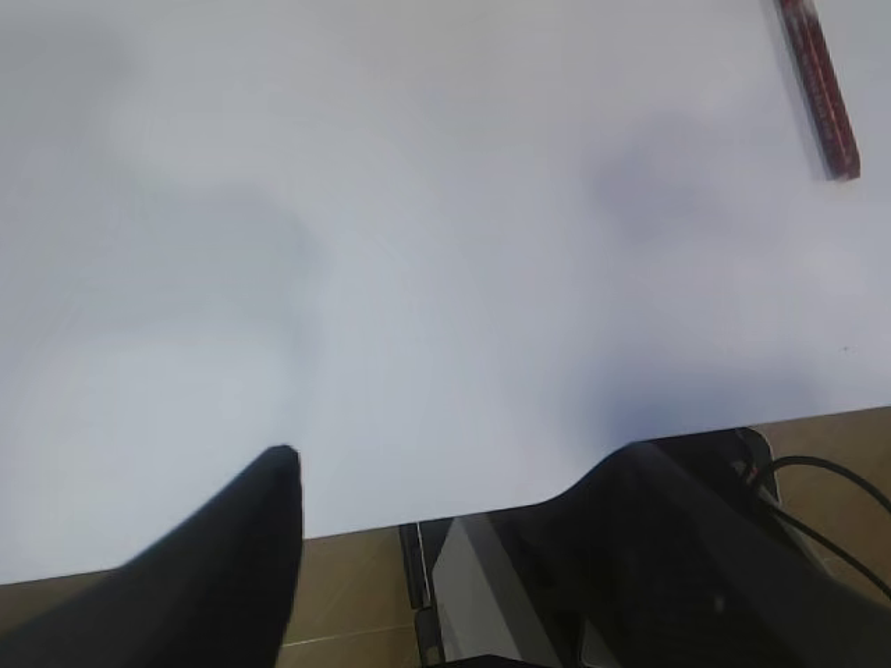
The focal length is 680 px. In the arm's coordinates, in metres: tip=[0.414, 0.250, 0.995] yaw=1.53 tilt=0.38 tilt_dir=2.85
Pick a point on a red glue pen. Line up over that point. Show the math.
Red glue pen: at (822, 84)
Going straight down, the gripper lands at: (407, 374)
Offset right in the image ≈ 0.214 m
Offset up in the image ≈ 0.153 m
Image right, in the arm's axes = (cos(yaw), sin(yaw)) = (cos(1.53), sin(1.53)) = (0.041, 0.999)
Image up, in the arm's axes = (-sin(yaw), cos(yaw)) = (-0.999, 0.041)
Move = offset right × image right + offset up × image up = 0.214 × (0.041, 0.999) + 0.153 × (-0.999, 0.041) = (-0.144, 0.220) m
Goal = tip + move = (0.414, 0.250) + (-0.144, 0.220) = (0.270, 0.470) m
Length of the move = √((-0.144)² + 0.220²) = 0.263 m
Lined up already (within 0.02 m)? 0.263 ≥ 0.02, so no
